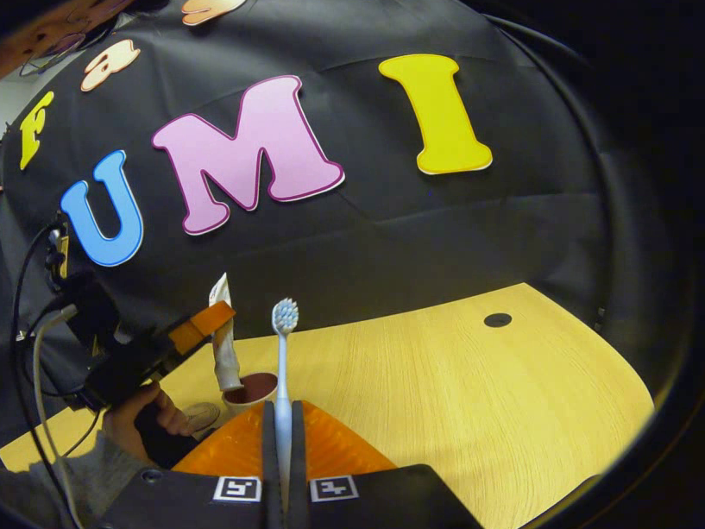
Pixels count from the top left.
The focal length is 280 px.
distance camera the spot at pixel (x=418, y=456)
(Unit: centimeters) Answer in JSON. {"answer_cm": 21.9}
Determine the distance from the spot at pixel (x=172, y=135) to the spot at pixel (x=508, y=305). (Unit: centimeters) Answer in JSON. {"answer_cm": 80.2}
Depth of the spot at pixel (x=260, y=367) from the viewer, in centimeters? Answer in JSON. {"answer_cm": 49.4}
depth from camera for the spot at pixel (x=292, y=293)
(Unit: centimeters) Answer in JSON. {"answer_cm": 59.8}
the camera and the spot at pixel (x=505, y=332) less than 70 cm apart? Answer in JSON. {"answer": true}
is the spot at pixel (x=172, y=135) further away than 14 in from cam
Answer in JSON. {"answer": true}
